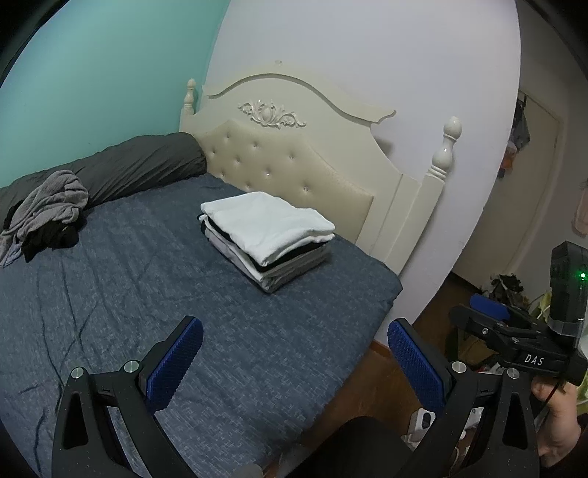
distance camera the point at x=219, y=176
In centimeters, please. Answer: About 110.1 cm.
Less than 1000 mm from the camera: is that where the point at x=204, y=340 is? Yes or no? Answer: yes
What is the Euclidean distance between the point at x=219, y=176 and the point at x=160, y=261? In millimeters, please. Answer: Roughly 655 mm.
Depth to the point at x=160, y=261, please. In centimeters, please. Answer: The point at x=160, y=261 sits about 59.6 cm away.
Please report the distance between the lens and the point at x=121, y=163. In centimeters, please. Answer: I'd say 76.3 cm.
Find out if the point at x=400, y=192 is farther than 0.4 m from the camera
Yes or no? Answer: yes
